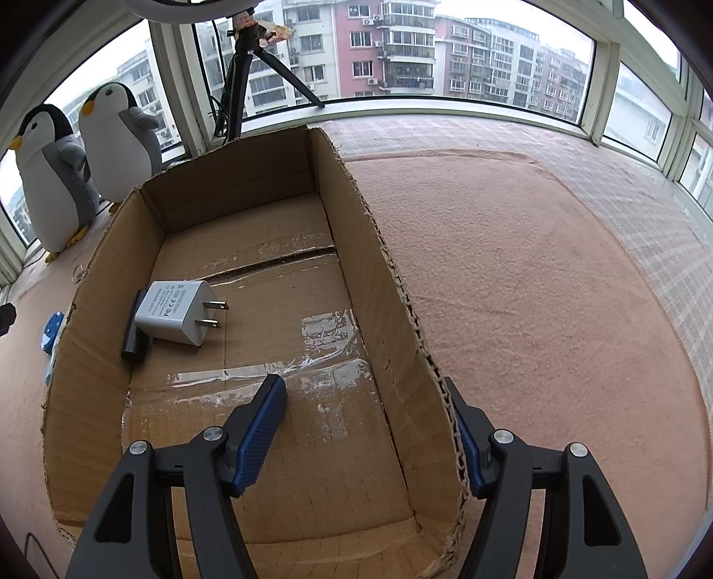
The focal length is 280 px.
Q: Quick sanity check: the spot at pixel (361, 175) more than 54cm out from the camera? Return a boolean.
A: False
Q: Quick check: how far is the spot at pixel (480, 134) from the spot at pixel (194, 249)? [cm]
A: Straight line: 41.0cm.
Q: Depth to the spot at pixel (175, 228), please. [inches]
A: 8.1in from the camera.
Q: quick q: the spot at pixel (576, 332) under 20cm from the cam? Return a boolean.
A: True
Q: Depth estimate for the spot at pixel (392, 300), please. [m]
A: About 0.088m.
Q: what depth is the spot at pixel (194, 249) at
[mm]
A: Roughly 189mm.
